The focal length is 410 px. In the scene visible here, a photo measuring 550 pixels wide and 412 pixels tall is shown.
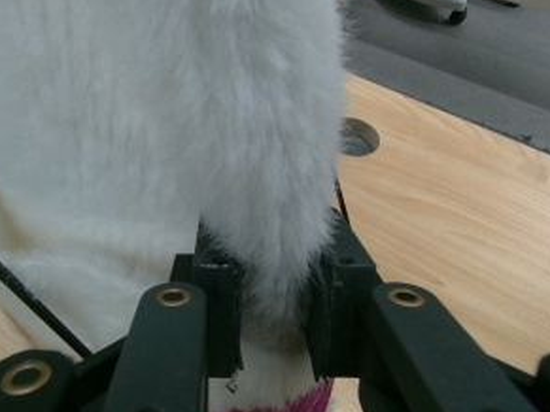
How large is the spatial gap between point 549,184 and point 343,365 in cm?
35.9

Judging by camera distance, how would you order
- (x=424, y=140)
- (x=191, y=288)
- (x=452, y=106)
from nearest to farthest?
(x=191, y=288)
(x=424, y=140)
(x=452, y=106)

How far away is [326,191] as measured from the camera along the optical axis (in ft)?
0.278

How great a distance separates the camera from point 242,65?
0.240 feet

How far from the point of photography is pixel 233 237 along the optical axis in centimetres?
8.7

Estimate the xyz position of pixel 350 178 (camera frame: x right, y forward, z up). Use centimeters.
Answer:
(6.1, 34.6, 2.3)

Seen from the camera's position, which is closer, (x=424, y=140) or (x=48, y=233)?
(x=48, y=233)

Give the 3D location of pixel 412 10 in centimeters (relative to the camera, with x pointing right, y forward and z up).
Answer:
(55.6, 173.3, 79.8)

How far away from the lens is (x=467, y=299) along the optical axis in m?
0.293

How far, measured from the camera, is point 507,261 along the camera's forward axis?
1.034 ft

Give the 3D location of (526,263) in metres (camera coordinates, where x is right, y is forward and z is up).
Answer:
(0.180, 0.316, -0.042)

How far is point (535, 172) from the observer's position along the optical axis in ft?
1.225

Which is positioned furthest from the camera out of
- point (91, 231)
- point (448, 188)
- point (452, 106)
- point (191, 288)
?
point (452, 106)

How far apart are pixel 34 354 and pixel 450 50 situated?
1769 mm

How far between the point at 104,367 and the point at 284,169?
0.154 feet

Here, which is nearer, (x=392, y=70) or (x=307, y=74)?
(x=307, y=74)

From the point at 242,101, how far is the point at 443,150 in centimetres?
34.0

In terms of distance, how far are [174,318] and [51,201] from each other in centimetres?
11.2

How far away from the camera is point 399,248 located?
31.1cm

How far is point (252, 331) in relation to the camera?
9.3 cm

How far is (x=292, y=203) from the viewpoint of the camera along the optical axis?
8.2 cm

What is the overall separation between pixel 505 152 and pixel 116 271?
359mm

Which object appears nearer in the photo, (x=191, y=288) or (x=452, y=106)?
(x=191, y=288)
